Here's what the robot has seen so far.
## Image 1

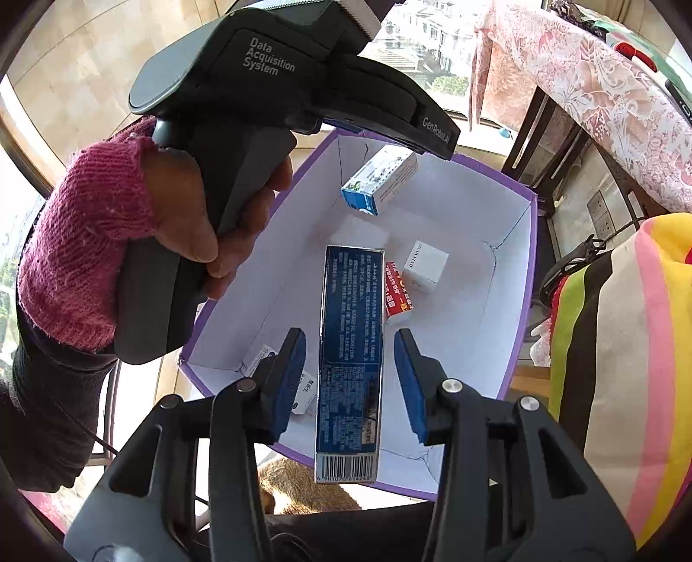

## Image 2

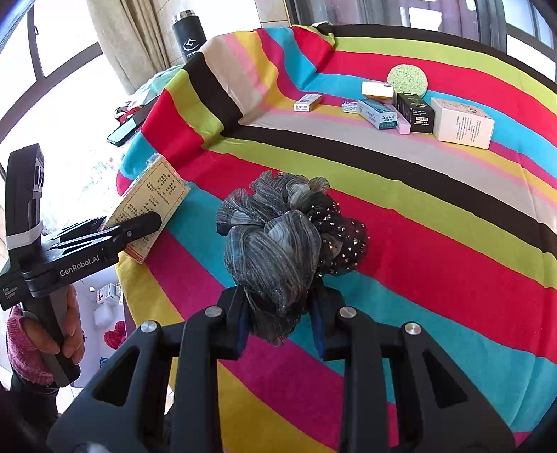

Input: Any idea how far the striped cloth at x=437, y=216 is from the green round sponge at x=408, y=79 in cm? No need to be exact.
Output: 29
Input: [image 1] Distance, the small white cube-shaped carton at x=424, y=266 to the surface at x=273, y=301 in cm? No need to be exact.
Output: 17
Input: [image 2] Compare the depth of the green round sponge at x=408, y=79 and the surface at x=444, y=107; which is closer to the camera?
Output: surface at x=444, y=107
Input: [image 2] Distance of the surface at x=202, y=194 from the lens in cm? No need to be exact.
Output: 24
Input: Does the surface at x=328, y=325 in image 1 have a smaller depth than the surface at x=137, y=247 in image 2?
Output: yes
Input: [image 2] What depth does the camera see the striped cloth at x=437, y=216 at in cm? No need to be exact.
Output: 15
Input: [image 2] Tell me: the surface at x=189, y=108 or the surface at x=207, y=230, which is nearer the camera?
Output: surface at x=207, y=230
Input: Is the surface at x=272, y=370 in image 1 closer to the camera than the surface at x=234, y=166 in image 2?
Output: yes
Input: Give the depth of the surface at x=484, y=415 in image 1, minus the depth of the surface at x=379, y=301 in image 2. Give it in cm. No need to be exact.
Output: -6
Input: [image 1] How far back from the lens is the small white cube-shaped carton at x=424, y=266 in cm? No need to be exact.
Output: 27
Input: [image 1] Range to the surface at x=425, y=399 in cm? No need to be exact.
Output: 8
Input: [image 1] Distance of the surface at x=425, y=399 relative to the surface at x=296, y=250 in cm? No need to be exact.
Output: 26
